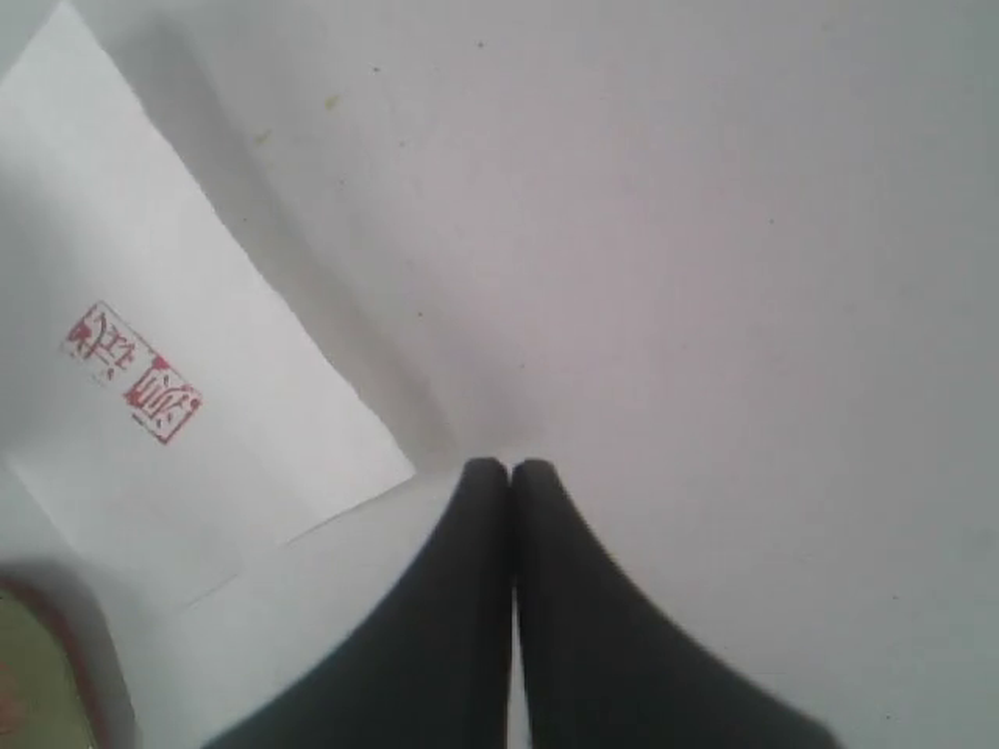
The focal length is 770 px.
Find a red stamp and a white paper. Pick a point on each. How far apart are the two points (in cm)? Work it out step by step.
Red stamp: pixel (113, 351), depth ≈ 22.2 cm
White paper: pixel (110, 222), depth ≈ 21.5 cm
Gap across the image ≈ 3.6 cm
Depth gap = 22.2 − 21.5 = 0.7 cm
Total distance = √(gap across the image² + depth gap²) = √(3.6² + 0.7²) = 3.7 cm
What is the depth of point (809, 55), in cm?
19.5
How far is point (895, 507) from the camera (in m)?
0.213
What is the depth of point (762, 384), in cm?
21.1
